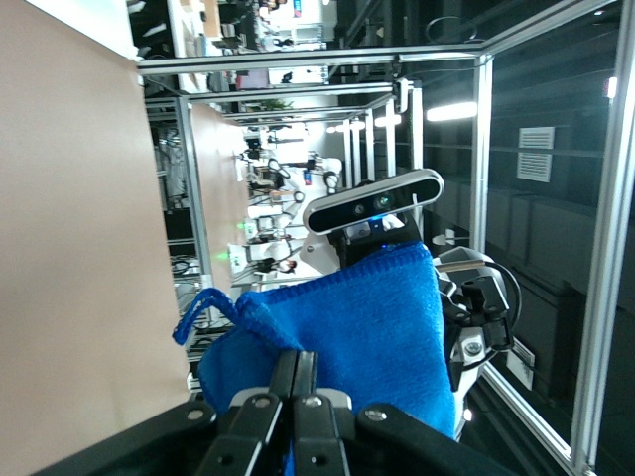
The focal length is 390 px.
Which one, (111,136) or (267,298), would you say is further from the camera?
(111,136)

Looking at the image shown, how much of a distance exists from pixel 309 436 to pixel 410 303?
9.4 centimetres

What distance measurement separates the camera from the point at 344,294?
0.576 ft

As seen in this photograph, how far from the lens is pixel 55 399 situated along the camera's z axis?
2.236 feet

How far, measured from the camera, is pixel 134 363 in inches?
40.06

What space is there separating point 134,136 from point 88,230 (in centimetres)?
43.4

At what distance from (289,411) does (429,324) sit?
7.7 cm

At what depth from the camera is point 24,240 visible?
0.640 meters

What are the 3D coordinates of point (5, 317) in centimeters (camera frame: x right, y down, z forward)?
(-48.3, 11.6, 58.4)

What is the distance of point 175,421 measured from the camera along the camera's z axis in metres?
0.106

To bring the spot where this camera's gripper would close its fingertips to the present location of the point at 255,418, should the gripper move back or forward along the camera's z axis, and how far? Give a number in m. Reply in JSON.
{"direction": "back", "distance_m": 0.055}

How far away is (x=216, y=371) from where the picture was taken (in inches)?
6.43

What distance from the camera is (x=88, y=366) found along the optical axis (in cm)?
80.0

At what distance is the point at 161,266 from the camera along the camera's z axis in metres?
1.297

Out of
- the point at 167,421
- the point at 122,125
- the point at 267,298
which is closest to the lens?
the point at 167,421

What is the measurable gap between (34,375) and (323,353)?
69.3cm

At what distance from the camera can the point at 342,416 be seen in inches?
4.63

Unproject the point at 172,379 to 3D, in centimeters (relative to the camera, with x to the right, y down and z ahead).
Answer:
(-50.4, 46.5, 129.7)

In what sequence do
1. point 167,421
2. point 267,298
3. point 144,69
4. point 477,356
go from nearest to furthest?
1. point 167,421
2. point 267,298
3. point 477,356
4. point 144,69

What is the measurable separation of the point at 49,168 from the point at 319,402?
821 millimetres

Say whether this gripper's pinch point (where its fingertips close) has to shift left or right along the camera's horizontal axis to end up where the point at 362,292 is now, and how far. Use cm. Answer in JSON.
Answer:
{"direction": "right", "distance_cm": 3.0}

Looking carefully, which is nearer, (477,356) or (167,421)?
(167,421)

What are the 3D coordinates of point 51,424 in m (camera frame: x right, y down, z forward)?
(-0.471, 0.319, 0.666)

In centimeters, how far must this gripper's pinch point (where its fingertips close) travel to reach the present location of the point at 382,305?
5.2

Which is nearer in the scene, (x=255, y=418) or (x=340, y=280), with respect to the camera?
(x=255, y=418)

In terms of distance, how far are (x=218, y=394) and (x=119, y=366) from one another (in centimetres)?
92.7

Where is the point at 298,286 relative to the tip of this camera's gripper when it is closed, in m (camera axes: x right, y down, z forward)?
(0.000, -0.042, 0.012)
